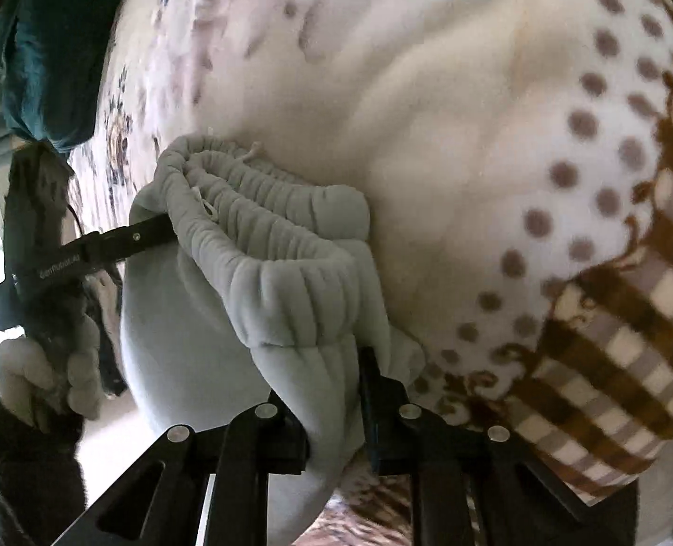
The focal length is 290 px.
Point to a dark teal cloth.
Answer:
(44, 56)

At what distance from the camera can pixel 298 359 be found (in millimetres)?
91

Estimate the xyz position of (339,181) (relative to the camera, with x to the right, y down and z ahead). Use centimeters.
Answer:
(0.1, -3.8, 11.5)

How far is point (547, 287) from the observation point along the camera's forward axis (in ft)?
0.259

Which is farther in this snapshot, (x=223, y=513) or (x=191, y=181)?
(x=191, y=181)

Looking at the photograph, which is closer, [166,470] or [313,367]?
[166,470]

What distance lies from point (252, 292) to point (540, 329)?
10.1 centimetres

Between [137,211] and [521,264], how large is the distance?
0.648ft

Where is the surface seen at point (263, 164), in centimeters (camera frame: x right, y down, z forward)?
(-3.7, -5.4, 13.4)

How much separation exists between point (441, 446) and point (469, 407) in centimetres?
6.5

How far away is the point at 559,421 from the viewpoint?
3.31 inches

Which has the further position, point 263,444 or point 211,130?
point 211,130

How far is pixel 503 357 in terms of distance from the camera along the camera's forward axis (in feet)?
0.317

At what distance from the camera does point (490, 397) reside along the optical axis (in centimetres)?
10.5

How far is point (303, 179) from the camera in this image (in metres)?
0.126

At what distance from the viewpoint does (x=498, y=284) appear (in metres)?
0.091

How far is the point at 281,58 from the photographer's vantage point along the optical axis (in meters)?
0.105

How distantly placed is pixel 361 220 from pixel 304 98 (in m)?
0.060
